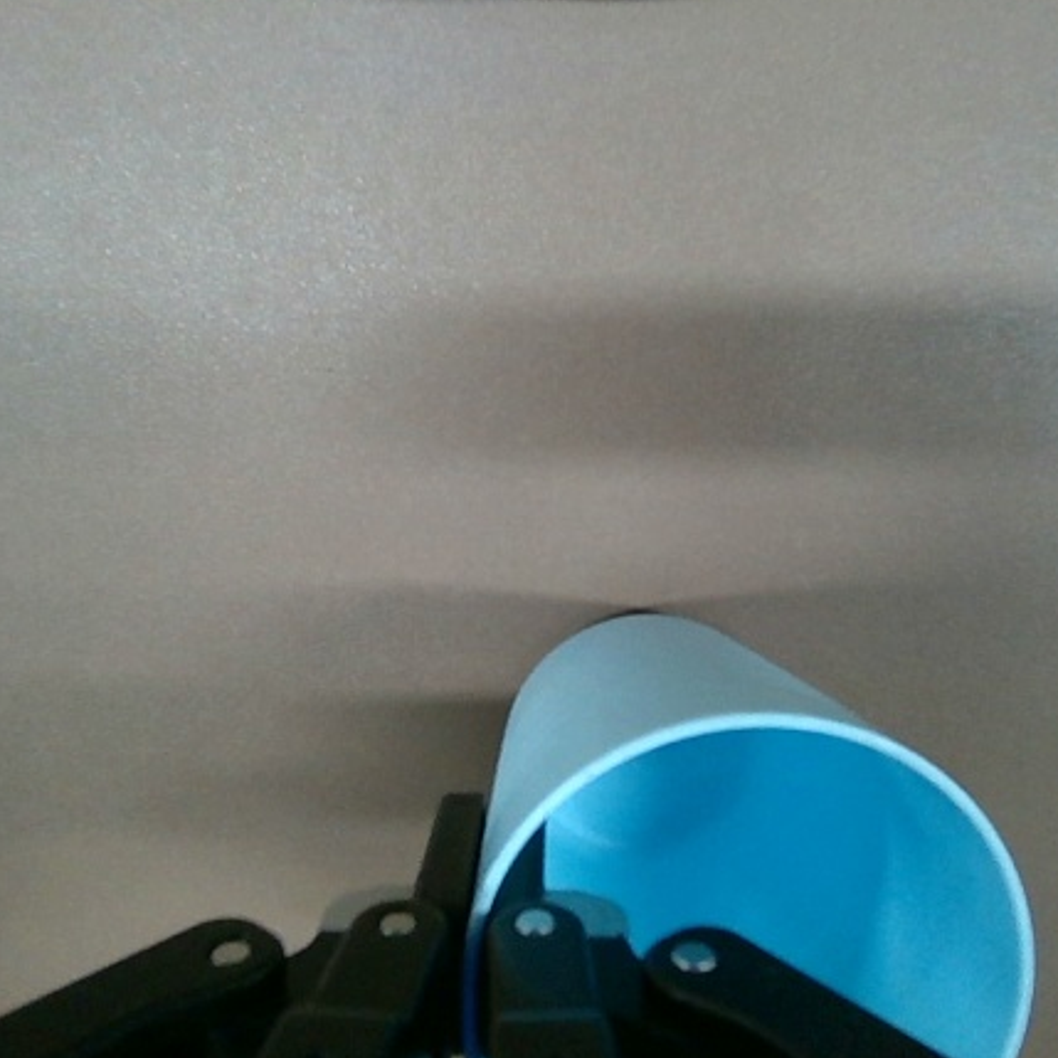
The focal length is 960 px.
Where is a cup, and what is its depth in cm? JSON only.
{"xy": [765, 839], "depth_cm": 18.8}
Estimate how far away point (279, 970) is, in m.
0.113
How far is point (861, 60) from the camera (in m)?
0.175
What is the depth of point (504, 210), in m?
0.182
